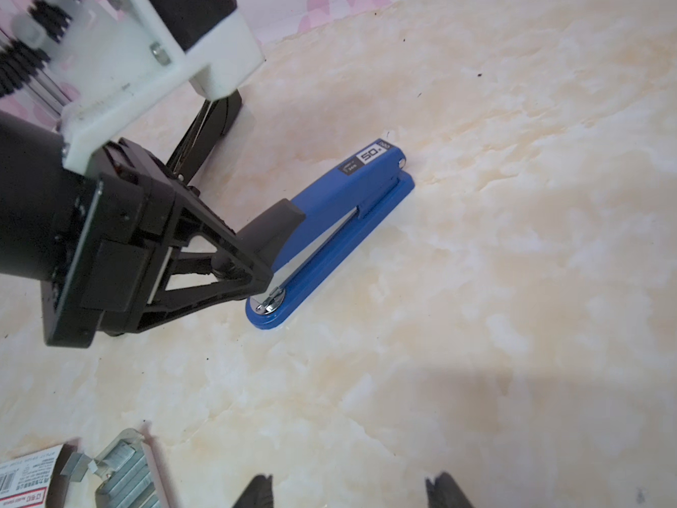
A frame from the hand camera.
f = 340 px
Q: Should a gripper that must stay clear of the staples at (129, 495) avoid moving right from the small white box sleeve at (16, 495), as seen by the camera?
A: yes
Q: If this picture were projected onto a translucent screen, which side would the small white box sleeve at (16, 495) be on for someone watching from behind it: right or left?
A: right
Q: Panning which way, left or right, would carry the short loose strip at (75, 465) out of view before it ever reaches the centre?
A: right
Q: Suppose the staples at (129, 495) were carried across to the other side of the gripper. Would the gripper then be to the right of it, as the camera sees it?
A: no
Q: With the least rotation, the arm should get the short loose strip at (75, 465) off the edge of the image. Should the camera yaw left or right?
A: right
